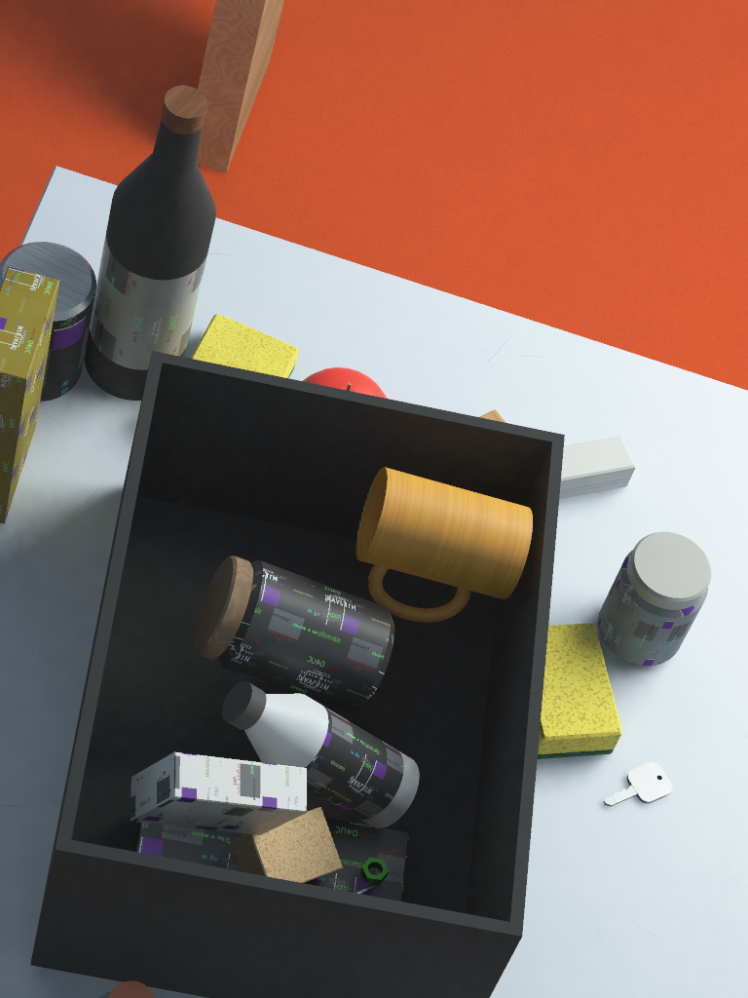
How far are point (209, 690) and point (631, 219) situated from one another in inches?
69.06

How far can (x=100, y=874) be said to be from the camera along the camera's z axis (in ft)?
5.93

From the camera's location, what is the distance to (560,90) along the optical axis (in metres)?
3.79

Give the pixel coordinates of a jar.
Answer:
(654, 598)

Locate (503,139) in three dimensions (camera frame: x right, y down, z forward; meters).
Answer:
(0.168, -0.467, 3.724)

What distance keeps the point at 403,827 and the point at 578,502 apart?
1.089 feet

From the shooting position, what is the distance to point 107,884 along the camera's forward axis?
1818mm

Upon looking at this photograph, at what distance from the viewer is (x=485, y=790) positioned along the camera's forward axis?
2.03 meters

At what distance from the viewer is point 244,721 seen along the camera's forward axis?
190.5 cm

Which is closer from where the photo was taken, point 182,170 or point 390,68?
point 182,170

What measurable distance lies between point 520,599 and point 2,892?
0.42 m

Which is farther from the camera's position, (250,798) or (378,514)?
(378,514)

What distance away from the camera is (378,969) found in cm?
187.5

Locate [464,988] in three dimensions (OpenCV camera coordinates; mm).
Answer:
(59, 322, 1884)

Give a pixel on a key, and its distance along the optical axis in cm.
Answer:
(643, 786), 209.2 cm

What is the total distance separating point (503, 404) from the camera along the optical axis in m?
2.27

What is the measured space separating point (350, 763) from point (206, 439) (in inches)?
11.31

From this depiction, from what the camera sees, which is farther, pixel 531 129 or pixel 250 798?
pixel 531 129

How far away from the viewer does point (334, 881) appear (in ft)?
6.41
